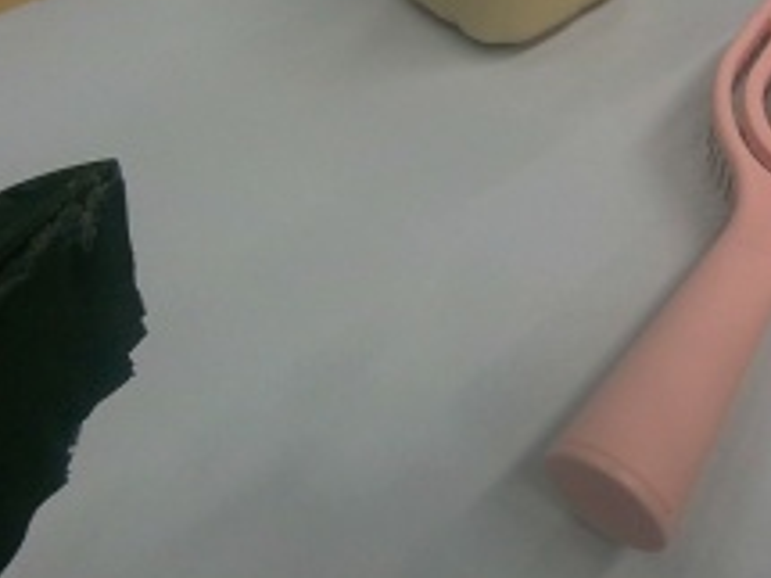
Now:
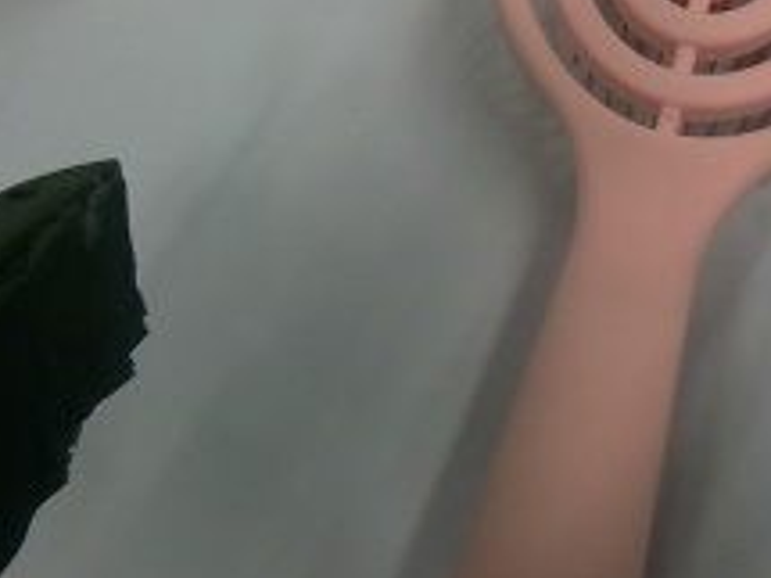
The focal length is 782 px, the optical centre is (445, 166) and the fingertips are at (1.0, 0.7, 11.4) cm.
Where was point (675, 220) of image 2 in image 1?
out of view
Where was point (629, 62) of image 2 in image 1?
out of view
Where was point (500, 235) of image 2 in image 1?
[660, 255]
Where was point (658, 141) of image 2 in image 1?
out of view
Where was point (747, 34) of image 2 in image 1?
out of view
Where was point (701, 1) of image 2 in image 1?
out of view
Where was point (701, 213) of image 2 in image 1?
out of view
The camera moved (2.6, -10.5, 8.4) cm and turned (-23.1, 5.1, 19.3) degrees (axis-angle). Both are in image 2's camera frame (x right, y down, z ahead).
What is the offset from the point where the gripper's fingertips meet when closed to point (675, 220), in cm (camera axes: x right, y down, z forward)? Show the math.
Same point in image 1: out of view, so can't triangulate
Depth ≈ 11.9 cm
Right of the camera = (x − centre x) × depth / focal length = (675 − 445) × 11.9 / 782 = 3.5 cm
Down from the camera = (y − centre y) × depth / focal length = (220 − 166) × 11.9 / 782 = 0.8 cm
From the fingertips = (right, down, depth) − fingertips = (3.5, 0.8, 11.9) − (1.0, 0.7, 11.4) = (2.5, 0.1, 0.5) cm
Between the fingers? maybe
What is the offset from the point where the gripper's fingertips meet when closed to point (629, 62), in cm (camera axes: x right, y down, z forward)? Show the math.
Same point in image 1: out of view, so can't triangulate
Depth ≈ 12.3 cm
Right of the camera = (x − centre x) × depth / focal length = (629 − 445) × 12.3 / 782 = 2.9 cm
Down from the camera = (y − centre y) × depth / focal length = (62 − 166) × 12.3 / 782 = -1.6 cm
From the fingertips = (right, down, depth) − fingertips = (2.9, -1.6, 12.3) − (1.0, 0.7, 11.4) = (1.9, -2.3, 0.9) cm
Between the fingers? no
